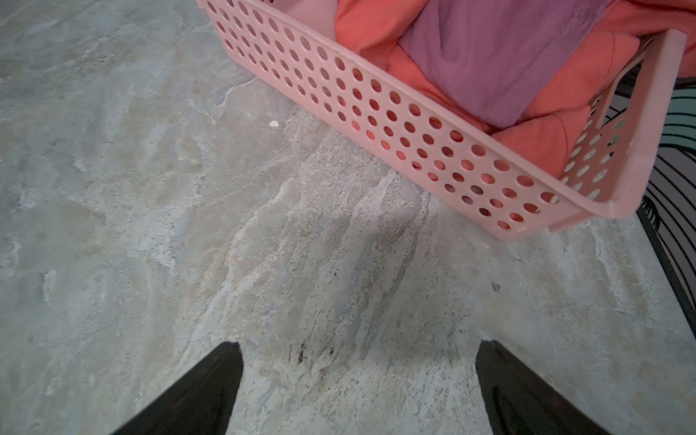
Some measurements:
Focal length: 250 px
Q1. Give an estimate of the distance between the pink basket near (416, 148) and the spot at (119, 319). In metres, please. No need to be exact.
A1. 0.23 m

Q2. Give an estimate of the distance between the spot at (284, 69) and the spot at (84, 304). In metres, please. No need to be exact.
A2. 0.21 m

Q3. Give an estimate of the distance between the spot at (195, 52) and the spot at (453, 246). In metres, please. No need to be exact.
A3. 0.31 m

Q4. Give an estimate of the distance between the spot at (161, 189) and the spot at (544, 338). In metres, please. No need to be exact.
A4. 0.31 m

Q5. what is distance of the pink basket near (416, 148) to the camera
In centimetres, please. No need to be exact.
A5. 18 cm

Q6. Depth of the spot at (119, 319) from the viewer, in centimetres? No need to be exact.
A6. 17 cm

